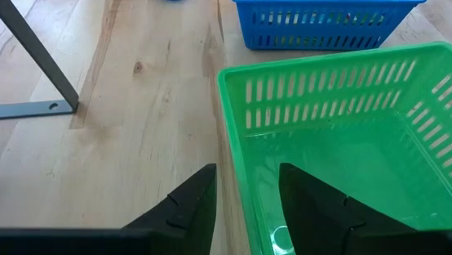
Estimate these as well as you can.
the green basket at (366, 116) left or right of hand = right
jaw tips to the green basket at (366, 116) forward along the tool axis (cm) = 9
